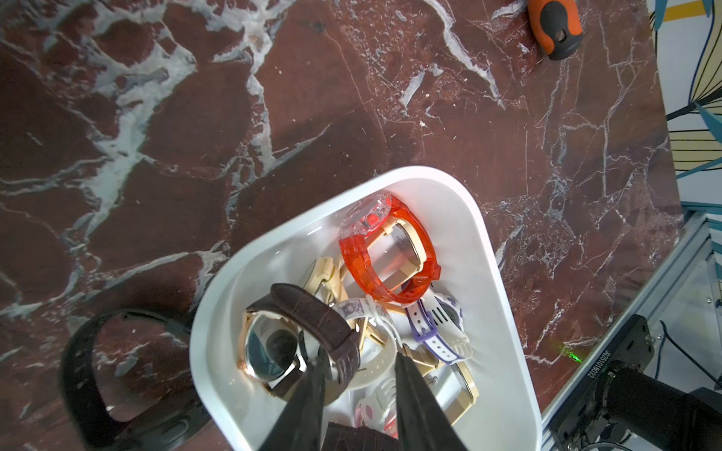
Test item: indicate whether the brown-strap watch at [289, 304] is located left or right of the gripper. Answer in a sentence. To grasp the brown-strap watch at [289, 304], the jaws have to slide left.
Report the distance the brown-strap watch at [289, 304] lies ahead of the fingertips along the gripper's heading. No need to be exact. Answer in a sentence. The along-axis distance from the fingertips to the brown-strap watch at [289, 304] works out to 0.03 m.
